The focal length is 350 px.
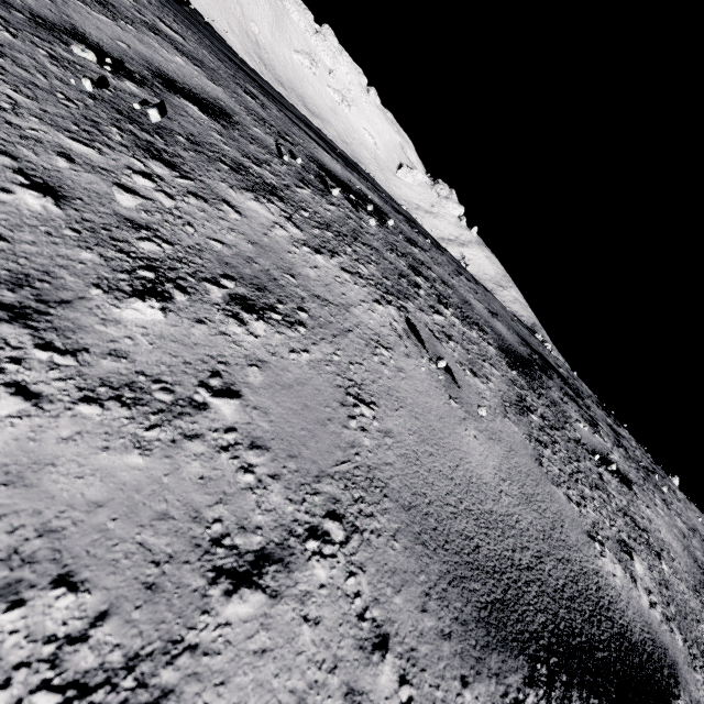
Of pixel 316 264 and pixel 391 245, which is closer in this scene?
pixel 316 264

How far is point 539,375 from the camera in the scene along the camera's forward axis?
11.5ft

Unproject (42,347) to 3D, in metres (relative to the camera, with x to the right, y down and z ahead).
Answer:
(-0.54, -0.01, 0.61)

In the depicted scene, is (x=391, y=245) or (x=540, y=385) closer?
(x=391, y=245)

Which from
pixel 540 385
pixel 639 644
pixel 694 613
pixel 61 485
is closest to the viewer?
pixel 61 485

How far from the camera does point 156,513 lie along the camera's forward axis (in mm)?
566

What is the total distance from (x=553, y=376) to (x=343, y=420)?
4.03 metres

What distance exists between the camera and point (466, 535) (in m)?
1.02

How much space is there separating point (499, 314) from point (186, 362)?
4475 millimetres

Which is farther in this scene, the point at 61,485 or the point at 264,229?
the point at 264,229

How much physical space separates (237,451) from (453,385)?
3.77ft

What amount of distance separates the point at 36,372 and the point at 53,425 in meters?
0.10

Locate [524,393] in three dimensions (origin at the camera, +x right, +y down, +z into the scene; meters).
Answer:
(1.23, 0.29, 2.51)

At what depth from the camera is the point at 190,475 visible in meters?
0.64

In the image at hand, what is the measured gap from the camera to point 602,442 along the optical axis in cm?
347

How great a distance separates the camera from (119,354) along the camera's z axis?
2.27 ft

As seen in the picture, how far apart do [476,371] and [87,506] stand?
1885mm

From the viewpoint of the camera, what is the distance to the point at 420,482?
104 cm

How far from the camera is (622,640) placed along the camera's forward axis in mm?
1201

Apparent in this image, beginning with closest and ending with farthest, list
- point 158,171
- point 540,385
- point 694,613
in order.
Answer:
point 158,171 < point 694,613 < point 540,385

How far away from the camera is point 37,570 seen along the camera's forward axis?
0.45 metres

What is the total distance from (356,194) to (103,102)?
2.16 metres

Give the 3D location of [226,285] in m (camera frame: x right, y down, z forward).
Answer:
(-0.37, -0.19, 1.03)
